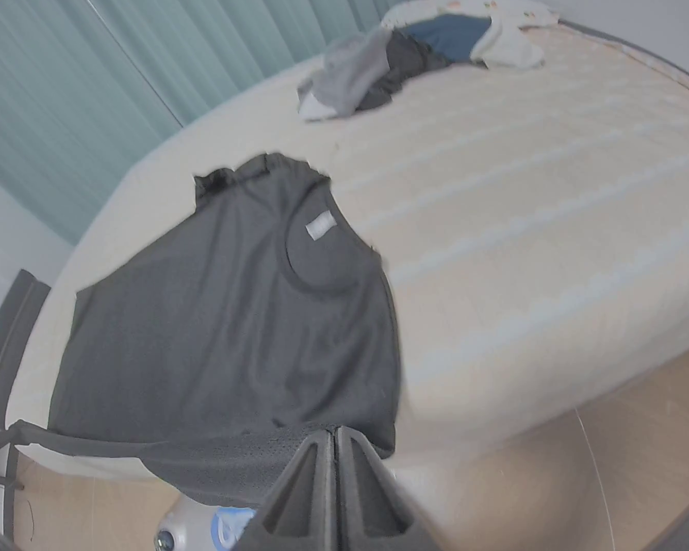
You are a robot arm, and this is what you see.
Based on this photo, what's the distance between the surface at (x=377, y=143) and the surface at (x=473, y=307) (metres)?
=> around 0.277 m
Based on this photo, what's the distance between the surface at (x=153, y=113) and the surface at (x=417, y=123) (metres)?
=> around 1.798 m
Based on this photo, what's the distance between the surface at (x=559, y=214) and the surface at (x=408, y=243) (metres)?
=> around 0.141 m
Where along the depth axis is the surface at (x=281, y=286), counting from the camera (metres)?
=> around 0.259 m
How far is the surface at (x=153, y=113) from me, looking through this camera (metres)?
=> around 1.314 m
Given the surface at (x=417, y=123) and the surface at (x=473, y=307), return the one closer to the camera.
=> the surface at (x=473, y=307)
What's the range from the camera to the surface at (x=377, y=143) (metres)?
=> around 0.361 m
